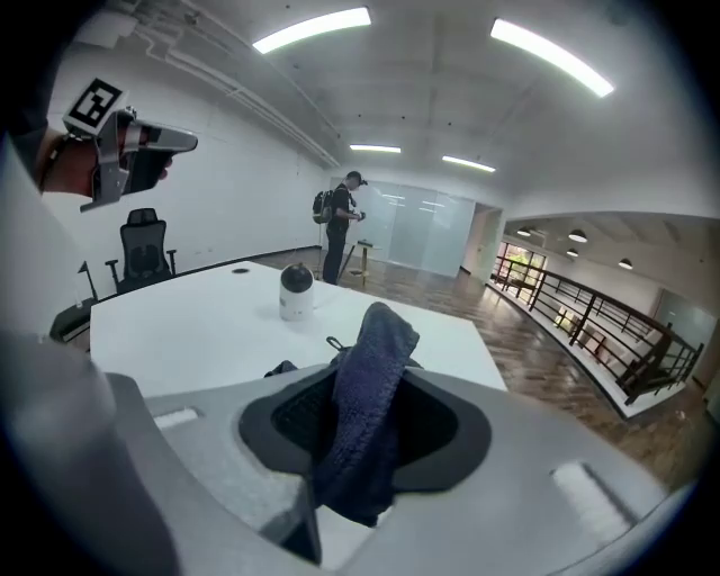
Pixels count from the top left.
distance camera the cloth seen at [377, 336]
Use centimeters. 9.4 centimeters
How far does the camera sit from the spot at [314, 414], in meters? 0.077 meters
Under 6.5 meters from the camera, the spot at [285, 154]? yep
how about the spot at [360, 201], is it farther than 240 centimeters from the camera yep
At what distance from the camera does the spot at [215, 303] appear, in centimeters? 32.4 centimeters
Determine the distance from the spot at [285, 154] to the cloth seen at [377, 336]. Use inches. 172.2 inches
